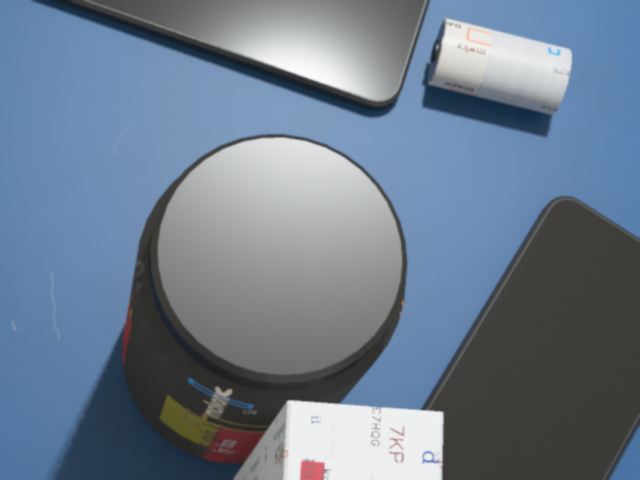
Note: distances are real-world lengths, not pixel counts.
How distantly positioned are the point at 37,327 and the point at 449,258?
15.6cm

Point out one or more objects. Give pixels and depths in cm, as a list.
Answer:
- jar [259,291]: 47.5 cm

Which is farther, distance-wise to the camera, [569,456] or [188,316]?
[569,456]

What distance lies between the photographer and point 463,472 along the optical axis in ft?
1.964

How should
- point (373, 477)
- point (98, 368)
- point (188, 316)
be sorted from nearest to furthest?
point (373, 477) → point (188, 316) → point (98, 368)

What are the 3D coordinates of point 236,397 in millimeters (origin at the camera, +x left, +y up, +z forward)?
(24, -46, 485)

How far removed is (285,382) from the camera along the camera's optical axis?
47.0cm

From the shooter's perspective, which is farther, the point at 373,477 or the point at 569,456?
the point at 569,456

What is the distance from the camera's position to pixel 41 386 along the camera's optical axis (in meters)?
0.593

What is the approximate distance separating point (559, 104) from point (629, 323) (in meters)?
0.087

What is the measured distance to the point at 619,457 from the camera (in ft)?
2.003

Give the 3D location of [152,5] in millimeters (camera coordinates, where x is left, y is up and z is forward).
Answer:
(64, 89, 632)

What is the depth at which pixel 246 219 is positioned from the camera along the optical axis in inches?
18.91

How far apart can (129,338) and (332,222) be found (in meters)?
0.098

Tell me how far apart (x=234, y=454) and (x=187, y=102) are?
0.466ft

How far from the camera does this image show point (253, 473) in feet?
1.608

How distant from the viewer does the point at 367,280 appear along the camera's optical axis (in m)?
0.481

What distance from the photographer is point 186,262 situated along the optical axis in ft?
1.555
